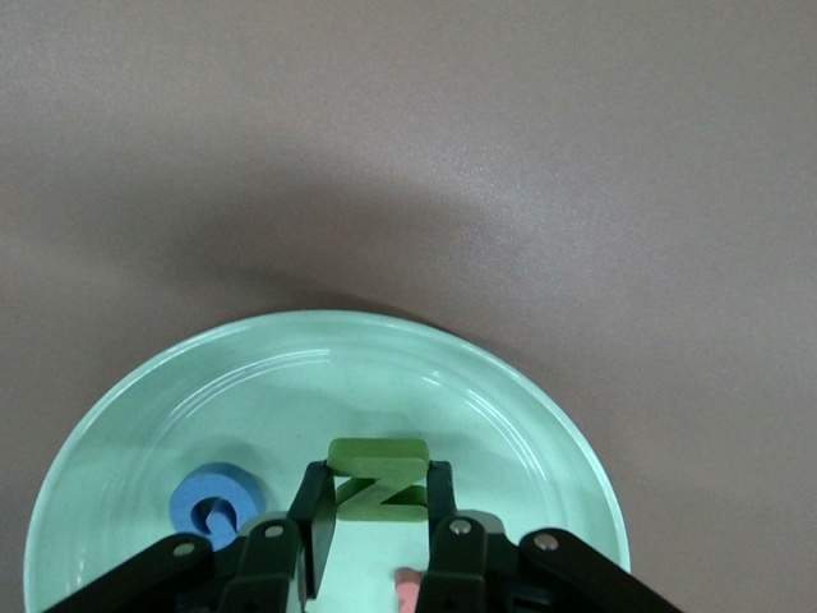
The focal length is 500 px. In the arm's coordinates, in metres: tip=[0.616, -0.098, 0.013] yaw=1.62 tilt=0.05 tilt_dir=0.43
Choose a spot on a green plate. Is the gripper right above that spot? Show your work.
Green plate: pixel (257, 395)
Spot straight below the gripper: (378, 488)
Offset right in the image ≈ -0.043 m
Offset up in the image ≈ 0.028 m
Image right, in the arm's axes = (cos(yaw), sin(yaw)) = (cos(1.62), sin(1.62)) = (-0.049, 0.999)
Image up, in the arm's axes = (-sin(yaw), cos(yaw)) = (-0.999, -0.049)
Move = offset right * image right + offset up * image up = -0.043 * (-0.049, 0.999) + 0.028 * (-0.999, -0.049) = (-0.026, -0.044) m
Target = tip + move = (0.616, -0.098) + (-0.026, -0.044) = (0.590, -0.142) m
Length of the move = sqrt((-0.026)^2 + (-0.044)^2) = 0.051 m
Lined up (within 0.02 m)? 0.051 >= 0.02, so no
